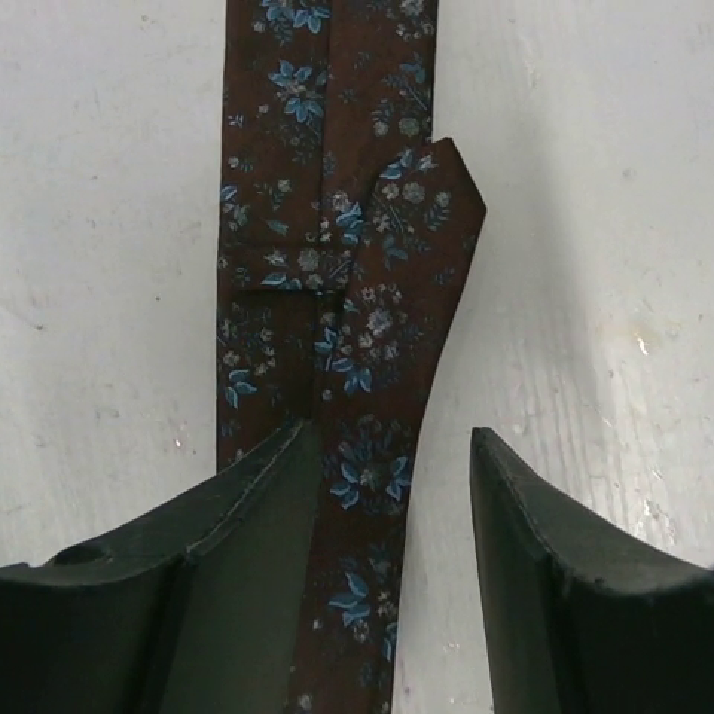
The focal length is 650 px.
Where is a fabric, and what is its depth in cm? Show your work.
Location: (353, 211)
Endpoints: (218, 353), (438, 358)
Size in the image = √((438 − 218)² + (358 − 353)²) = 220 px
Physical size ≈ 6.9 cm
Depth = focal length × physical size ÷ size in the image = 650 × 6.9 ÷ 220 = 20.4 cm
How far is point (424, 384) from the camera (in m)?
0.193
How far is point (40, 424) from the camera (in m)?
0.204
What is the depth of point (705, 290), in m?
0.210
